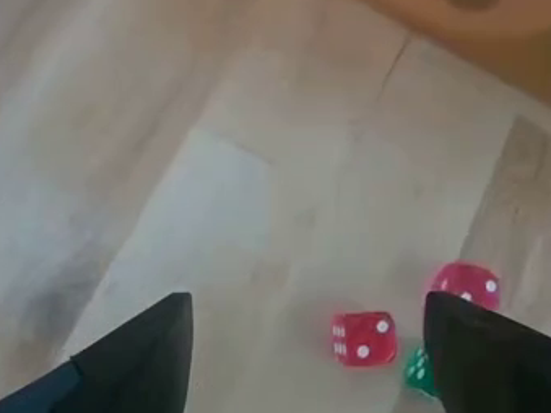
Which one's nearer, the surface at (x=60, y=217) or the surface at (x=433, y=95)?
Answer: The surface at (x=60, y=217).
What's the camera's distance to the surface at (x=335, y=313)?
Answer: ~148 mm.
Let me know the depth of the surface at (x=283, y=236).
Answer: ~150 mm.
